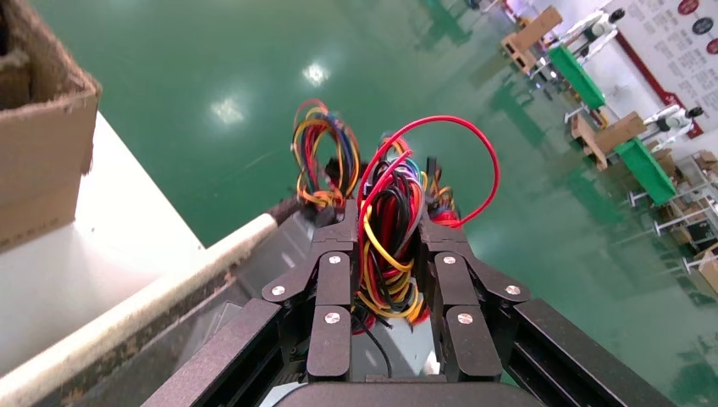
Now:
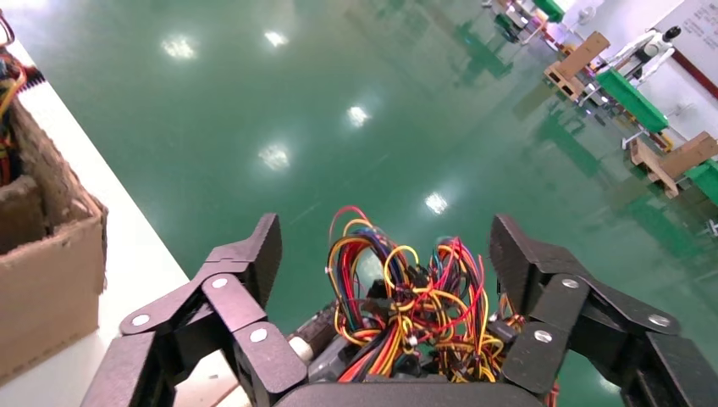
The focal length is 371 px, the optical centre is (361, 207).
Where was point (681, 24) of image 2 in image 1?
[626, 7]
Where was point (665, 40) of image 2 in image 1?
[611, 21]
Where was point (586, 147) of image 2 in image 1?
[533, 119]
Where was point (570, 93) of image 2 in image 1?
[522, 66]
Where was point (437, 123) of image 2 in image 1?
[395, 83]
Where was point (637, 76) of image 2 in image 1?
[584, 54]
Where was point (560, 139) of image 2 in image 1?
[510, 110]
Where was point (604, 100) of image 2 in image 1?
[553, 75]
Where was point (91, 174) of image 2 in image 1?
hidden
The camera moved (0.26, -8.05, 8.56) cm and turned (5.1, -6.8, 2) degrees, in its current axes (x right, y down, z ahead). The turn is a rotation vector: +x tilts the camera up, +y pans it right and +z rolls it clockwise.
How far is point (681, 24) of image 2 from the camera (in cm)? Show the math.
Same point in image 1: (626, 7)
Lens distortion: small
Corrected for the turn = (626, 7) rotated by (-5.1, 6.8, -2) degrees = (677, 21)
Shift in x = 677 - 681 = -4 px, too small to triangulate
Depth ≈ 510.8 cm
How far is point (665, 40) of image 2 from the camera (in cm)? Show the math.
Same point in image 1: (611, 21)
Lens distortion: small
Corrected for the turn = (611, 21) rotated by (-5.1, 6.8, -2) degrees = (661, 36)
Shift in x = 661 - 665 = -4 px, too small to triangulate
Depth ≈ 511.9 cm
